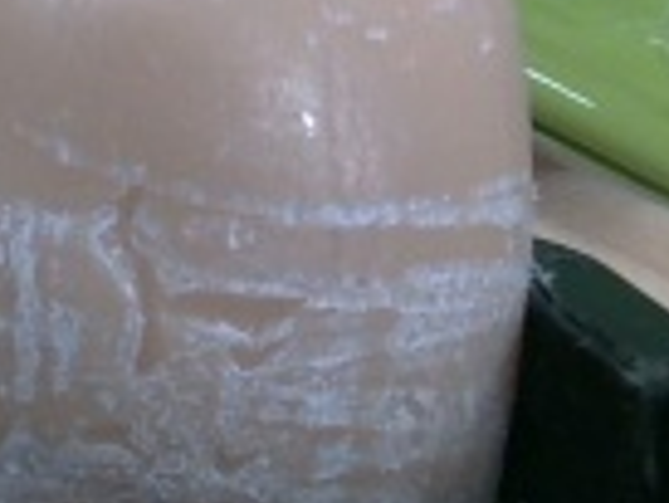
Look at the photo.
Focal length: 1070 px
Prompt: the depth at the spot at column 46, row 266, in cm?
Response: ~6.8 cm

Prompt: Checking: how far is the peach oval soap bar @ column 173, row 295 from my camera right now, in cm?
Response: ~6.9 cm

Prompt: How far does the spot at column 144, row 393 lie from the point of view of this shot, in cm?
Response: ~7.0 cm

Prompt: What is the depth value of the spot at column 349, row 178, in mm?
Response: ~71 mm

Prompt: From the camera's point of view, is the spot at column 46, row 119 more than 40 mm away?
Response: yes

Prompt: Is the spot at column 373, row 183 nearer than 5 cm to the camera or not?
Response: no

